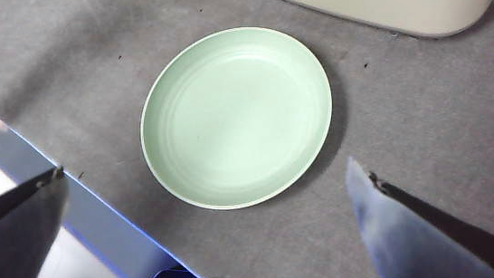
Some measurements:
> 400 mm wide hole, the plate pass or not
yes
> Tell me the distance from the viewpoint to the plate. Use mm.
424 mm
